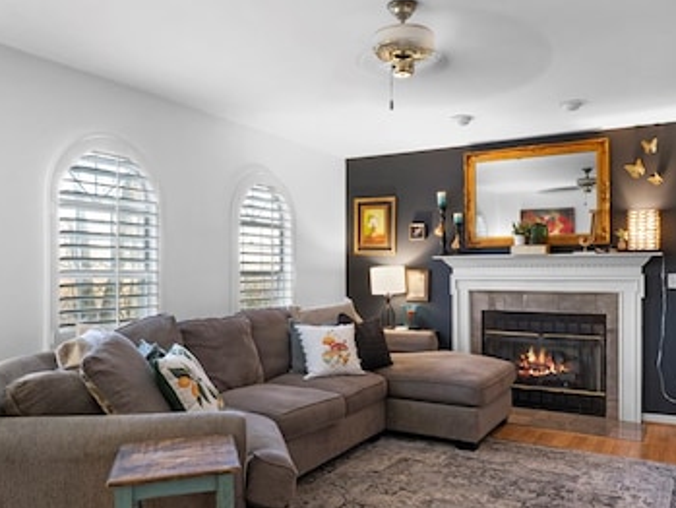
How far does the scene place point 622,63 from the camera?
336cm

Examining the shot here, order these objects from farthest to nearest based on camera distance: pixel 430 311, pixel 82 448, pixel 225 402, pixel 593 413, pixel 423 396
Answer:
pixel 430 311, pixel 593 413, pixel 423 396, pixel 225 402, pixel 82 448

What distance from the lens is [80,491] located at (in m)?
2.06

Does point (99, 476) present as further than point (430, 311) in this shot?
No

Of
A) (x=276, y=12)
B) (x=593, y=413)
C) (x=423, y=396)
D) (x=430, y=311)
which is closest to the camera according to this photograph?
(x=276, y=12)

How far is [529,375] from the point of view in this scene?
16.9ft

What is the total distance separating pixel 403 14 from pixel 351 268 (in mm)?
3716

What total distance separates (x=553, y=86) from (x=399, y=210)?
7.73 feet

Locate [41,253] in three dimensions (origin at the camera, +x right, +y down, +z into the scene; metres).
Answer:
(-1.67, 0.00, 3.31)

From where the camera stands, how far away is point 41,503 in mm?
2045

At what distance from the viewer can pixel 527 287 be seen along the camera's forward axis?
5094 millimetres

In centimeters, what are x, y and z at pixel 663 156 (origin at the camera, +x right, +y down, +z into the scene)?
(259, -77, 464)

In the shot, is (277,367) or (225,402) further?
(277,367)

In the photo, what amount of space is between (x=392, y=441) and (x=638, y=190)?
2839mm

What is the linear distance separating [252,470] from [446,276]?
3.70m

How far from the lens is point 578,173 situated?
4954mm

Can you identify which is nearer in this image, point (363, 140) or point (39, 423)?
point (39, 423)

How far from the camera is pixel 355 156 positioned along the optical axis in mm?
6144

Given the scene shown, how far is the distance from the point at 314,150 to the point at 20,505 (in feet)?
14.1

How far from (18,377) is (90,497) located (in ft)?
2.19

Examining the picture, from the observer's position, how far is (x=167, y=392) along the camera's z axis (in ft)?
8.36

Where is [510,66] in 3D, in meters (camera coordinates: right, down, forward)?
(1.00, -1.07, 3.42)

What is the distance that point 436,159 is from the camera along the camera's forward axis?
573 cm
